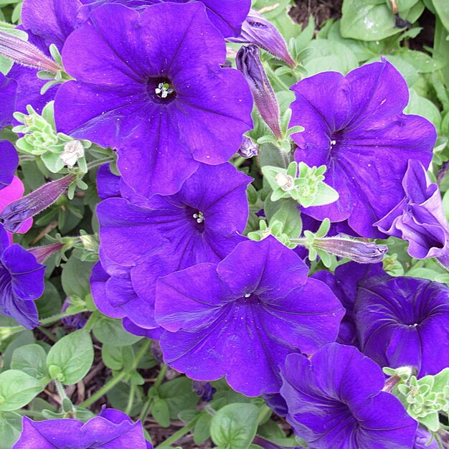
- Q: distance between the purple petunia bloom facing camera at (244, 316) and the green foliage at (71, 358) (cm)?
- 8.8 cm.
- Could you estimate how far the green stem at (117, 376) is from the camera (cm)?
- 41.3 cm.
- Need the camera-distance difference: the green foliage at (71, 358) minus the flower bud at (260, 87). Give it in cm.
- 5.6 cm.
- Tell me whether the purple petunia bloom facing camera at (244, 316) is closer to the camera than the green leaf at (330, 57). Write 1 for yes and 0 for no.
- 1
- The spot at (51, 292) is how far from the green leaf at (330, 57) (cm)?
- 17.7 cm.
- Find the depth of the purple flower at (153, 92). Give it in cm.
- 31.1 cm.
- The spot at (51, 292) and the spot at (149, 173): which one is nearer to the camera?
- The spot at (149, 173).
